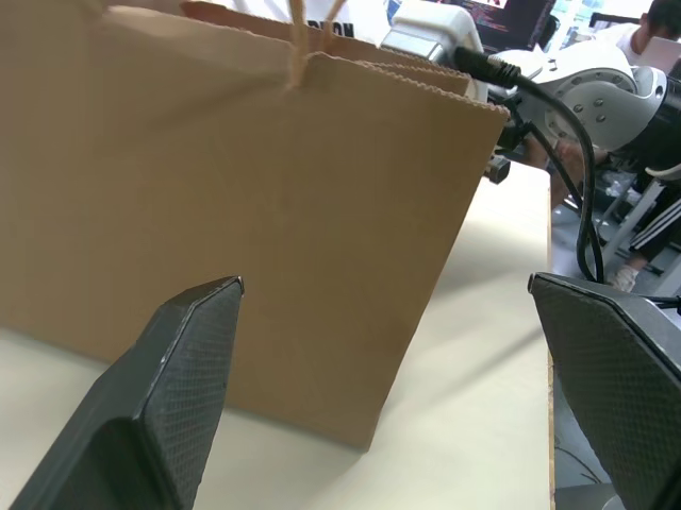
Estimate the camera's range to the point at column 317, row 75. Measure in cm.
about 12.4 cm
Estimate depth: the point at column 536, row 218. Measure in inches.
about 19.7 in
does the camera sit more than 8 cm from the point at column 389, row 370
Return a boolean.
true
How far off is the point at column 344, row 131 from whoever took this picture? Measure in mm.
about 129 mm
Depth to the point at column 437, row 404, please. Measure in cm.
about 24.5 cm
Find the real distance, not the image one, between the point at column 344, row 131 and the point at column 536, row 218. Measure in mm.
about 441 mm
